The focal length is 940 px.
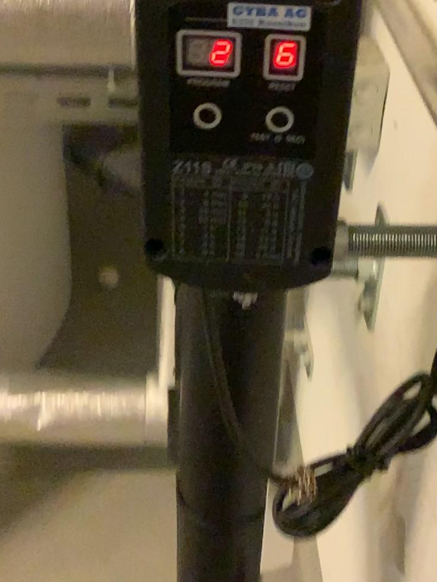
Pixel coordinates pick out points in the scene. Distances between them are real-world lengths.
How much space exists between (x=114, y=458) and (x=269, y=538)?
2.21 feet

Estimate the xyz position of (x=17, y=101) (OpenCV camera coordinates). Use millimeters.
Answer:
(-273, -258, 1278)

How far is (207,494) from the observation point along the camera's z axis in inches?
25.2

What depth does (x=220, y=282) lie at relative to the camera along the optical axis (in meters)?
0.39

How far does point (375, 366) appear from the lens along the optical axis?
2.67 ft

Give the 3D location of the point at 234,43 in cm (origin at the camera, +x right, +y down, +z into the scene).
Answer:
(0, -8, 30)

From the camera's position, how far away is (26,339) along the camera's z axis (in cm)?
158

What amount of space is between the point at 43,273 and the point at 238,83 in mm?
1337

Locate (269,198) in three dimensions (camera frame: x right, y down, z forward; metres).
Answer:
(0.02, -0.03, 0.33)

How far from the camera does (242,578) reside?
644 millimetres

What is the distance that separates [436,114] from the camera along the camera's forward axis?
0.62 metres

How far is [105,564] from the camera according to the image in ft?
4.28

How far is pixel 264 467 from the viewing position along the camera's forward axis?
563mm

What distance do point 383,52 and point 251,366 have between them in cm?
37

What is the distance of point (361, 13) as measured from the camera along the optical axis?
0.81m
